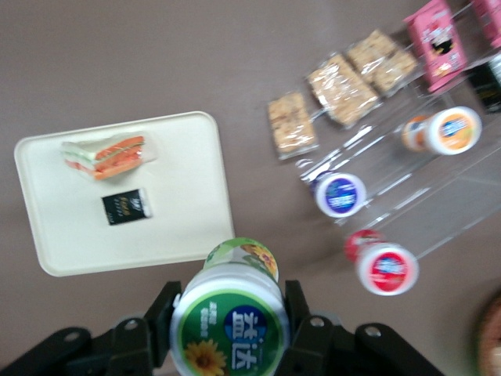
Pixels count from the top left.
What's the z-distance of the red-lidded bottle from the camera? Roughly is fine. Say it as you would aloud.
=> Three hundred sixteen millimetres.
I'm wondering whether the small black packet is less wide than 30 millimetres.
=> No.
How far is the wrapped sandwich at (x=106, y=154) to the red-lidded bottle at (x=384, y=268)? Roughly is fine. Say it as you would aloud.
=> Four hundred twenty-three millimetres.
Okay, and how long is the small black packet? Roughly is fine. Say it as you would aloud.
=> Seventy-five millimetres.
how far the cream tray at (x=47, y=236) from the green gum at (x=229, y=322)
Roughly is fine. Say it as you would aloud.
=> Five hundred ninety-four millimetres.
